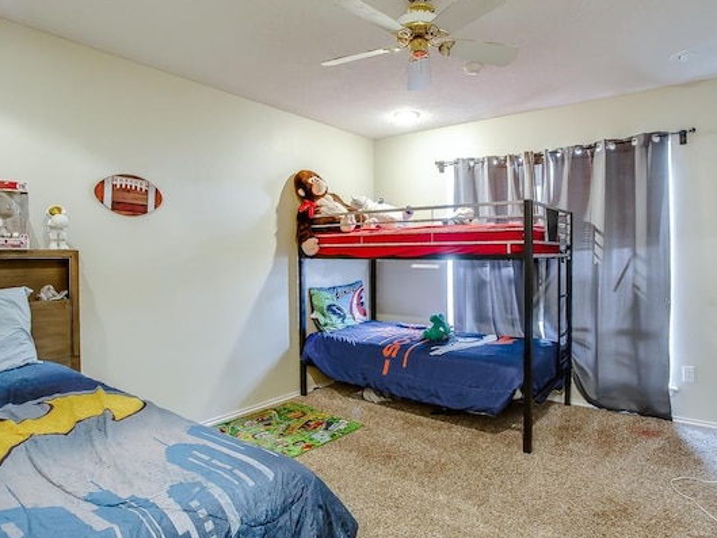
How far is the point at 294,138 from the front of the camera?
3.94m

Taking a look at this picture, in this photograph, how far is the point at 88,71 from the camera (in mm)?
2697

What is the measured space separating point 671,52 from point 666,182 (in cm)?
95

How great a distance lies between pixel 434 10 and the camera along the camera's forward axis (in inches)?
82.6

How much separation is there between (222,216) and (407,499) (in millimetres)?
2347

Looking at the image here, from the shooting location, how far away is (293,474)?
4.12 feet

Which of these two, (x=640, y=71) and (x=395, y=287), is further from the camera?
(x=395, y=287)

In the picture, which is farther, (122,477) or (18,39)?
(18,39)

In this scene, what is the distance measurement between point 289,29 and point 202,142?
1215 mm

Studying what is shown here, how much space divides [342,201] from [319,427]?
7.05 ft

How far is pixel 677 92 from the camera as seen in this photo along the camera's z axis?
304cm

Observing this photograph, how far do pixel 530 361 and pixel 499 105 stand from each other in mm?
2094

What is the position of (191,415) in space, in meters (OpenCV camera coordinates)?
(-1.18, 1.04, 3.23)

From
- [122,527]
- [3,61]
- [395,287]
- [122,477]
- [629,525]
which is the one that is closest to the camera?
[122,527]

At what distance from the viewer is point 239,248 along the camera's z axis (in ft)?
11.6

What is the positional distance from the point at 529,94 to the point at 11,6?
3181 mm

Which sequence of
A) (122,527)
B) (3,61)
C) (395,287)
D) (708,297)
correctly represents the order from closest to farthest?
1. (122,527)
2. (3,61)
3. (708,297)
4. (395,287)

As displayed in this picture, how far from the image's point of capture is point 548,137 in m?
3.62

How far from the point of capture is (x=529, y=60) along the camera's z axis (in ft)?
8.79

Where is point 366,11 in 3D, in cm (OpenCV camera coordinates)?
(4, -103, 174)

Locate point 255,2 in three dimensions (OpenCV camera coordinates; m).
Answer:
(-0.50, -1.30, 2.15)

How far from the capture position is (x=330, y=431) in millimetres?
3118

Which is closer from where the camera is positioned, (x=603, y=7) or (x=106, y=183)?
(x=603, y=7)
